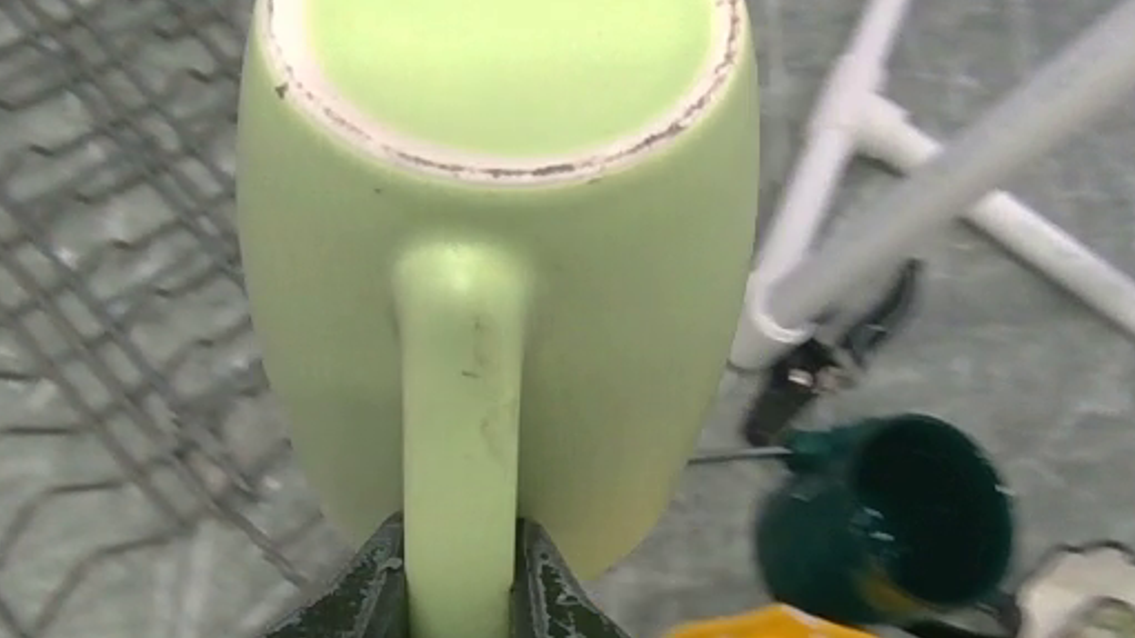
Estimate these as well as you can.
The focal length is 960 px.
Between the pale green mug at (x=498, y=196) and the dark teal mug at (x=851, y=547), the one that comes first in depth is the pale green mug.
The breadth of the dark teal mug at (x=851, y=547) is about 0.104 meters.
